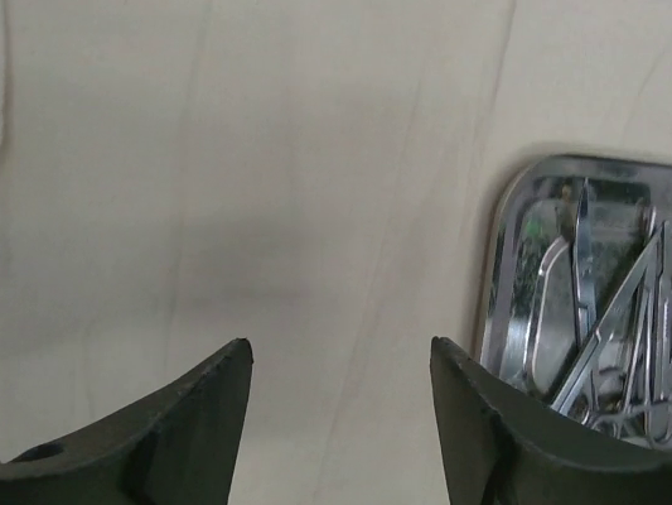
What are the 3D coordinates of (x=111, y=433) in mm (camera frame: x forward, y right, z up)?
(81, -36, -29)

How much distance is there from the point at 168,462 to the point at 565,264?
211 mm

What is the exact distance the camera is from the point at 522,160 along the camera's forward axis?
0.722 feet

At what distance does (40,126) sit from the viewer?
0.563 ft

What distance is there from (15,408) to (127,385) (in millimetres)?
38

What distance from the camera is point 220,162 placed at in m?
0.188

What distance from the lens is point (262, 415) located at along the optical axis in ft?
0.690

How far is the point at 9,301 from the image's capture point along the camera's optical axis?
178 mm

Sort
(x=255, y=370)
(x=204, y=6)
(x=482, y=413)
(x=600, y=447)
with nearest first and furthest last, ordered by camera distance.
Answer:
(x=600, y=447)
(x=482, y=413)
(x=204, y=6)
(x=255, y=370)

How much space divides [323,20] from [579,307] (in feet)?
0.598

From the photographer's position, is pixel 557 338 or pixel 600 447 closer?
pixel 600 447

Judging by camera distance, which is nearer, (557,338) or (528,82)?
(528,82)

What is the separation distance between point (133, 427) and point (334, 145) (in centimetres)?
13.9

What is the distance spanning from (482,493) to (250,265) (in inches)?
5.25

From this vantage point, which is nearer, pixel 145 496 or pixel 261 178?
pixel 145 496

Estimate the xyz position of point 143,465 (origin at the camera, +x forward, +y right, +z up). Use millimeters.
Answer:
(74, -29, -31)

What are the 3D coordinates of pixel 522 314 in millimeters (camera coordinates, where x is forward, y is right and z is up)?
(235, 91, -31)

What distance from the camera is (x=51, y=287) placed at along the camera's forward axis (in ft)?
0.593

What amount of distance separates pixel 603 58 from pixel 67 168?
0.231 m

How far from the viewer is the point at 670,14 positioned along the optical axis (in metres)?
0.226

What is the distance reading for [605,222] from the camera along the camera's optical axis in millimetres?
237

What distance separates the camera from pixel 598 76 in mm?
222

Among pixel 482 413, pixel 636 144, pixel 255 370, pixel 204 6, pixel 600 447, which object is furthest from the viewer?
pixel 636 144
